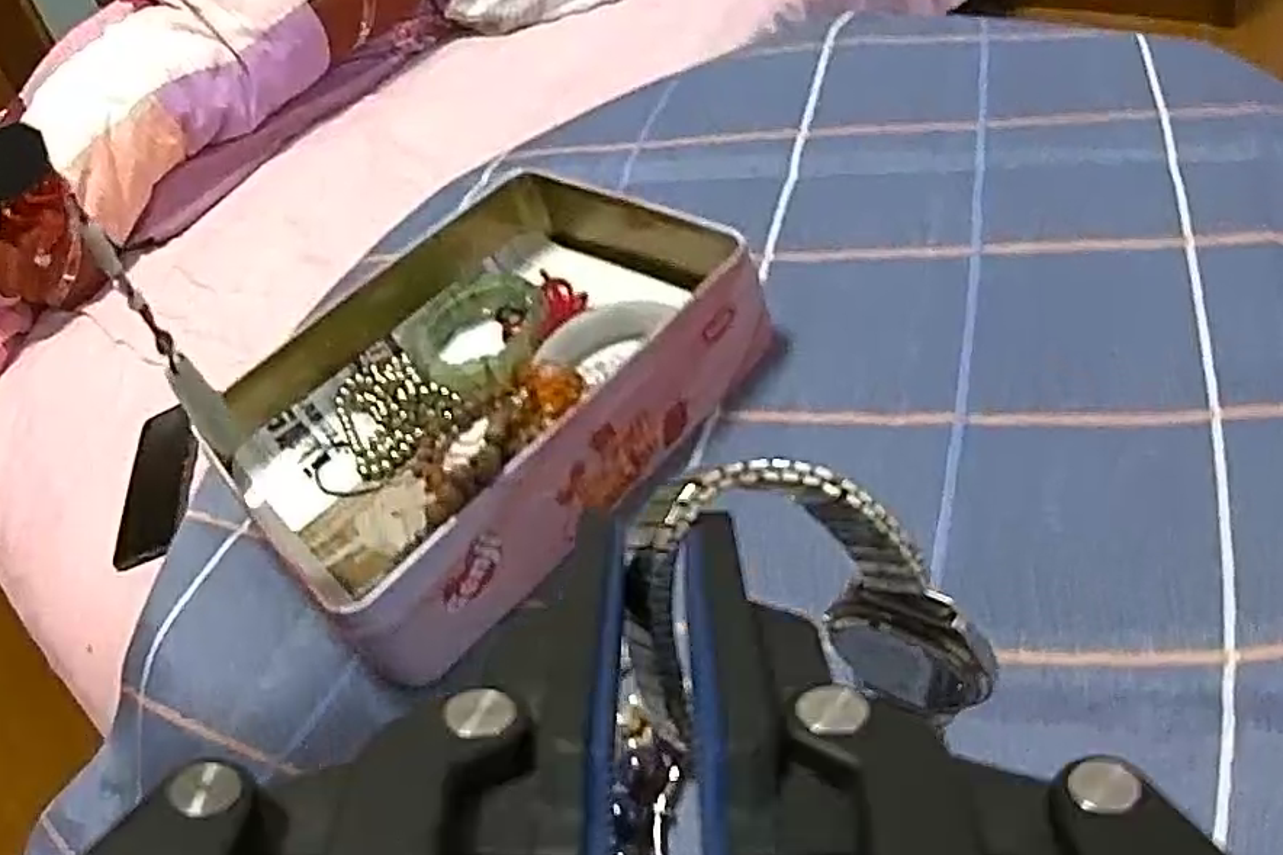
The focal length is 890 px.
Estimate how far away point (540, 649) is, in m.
0.089
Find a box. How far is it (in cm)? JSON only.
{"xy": [414, 623], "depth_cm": 25.6}
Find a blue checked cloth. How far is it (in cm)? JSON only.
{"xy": [1228, 426], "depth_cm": 24.4}
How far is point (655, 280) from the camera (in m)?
0.388
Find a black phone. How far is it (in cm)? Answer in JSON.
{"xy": [163, 452], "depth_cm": 65.6}
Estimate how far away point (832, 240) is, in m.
0.378
